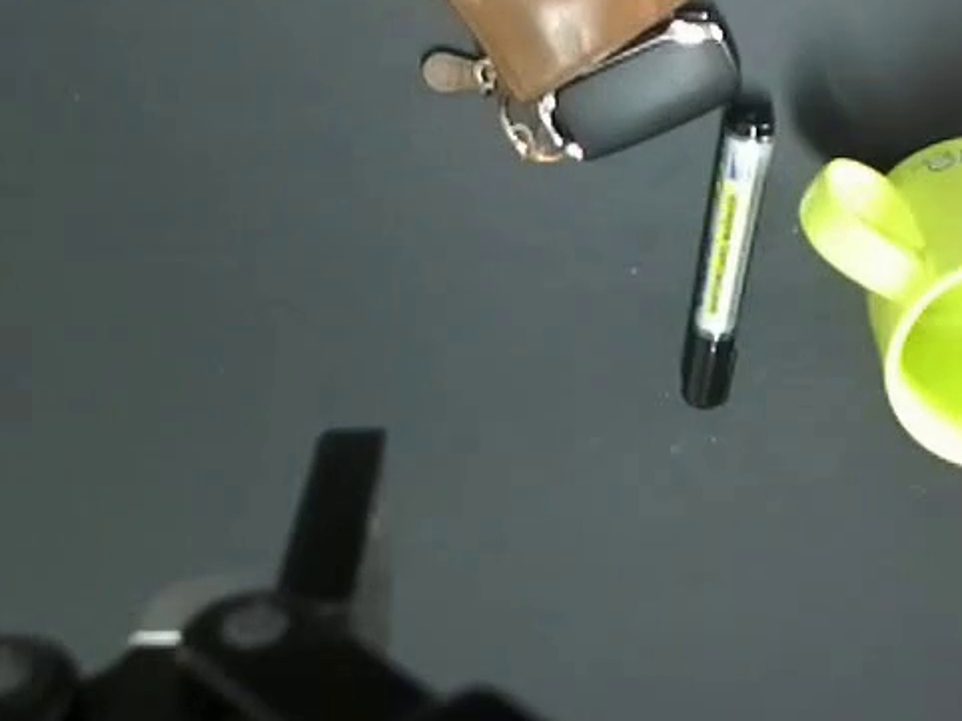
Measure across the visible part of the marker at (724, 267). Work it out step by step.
Physical size ≈ 13.3 cm
Endpoints: (700, 409), (754, 92)
Size in pixels = √((754 - 700)² + (409 - 92)²) = 322 px
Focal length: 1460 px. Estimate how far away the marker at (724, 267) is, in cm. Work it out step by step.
Depth = focal length × physical size / size in pixels = 1460 × 13.3 / 322 = 60.3 cm
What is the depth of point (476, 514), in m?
0.660
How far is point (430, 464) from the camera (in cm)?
64.8
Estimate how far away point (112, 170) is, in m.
0.585
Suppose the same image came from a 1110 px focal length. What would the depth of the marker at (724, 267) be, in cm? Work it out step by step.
Depth = focal length × physical size / size in pixels = 1110 × 13.3 / 322 = 45.8 cm
